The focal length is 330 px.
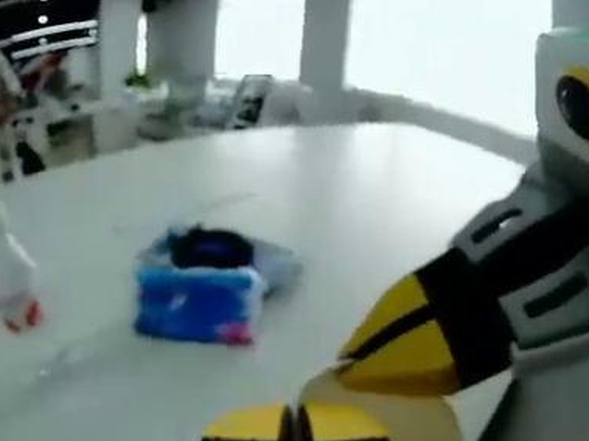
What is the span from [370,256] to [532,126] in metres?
2.037

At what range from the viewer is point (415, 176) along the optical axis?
3.000ft

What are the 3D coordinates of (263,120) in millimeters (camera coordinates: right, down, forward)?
(-233, -775, 2457)

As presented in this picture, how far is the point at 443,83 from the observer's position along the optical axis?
2155 mm

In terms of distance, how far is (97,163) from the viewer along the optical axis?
86.5 cm

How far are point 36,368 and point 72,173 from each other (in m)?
0.728

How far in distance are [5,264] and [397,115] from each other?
271.4 centimetres

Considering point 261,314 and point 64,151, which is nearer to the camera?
point 261,314

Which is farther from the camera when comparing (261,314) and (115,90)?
(115,90)

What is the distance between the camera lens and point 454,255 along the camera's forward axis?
12.5 centimetres

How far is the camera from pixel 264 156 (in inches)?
37.61

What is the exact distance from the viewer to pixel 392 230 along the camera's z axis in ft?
1.887

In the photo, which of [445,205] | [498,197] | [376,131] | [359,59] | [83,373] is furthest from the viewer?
[359,59]

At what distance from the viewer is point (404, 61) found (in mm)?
2339

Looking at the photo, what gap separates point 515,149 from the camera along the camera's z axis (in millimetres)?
1860

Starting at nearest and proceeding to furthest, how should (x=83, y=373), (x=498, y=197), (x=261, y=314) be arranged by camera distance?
1. (x=83, y=373)
2. (x=261, y=314)
3. (x=498, y=197)

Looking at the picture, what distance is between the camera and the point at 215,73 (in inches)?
165.90

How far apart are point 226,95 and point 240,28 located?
154.6 cm

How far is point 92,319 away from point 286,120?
2.363 metres

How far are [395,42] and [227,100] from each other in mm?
1510

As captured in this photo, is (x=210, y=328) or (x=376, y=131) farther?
(x=376, y=131)

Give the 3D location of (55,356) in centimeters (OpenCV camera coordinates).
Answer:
(-25.4, 13.3, 25.9)

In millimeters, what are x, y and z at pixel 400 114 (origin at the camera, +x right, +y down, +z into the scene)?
(846, -881, 2494)
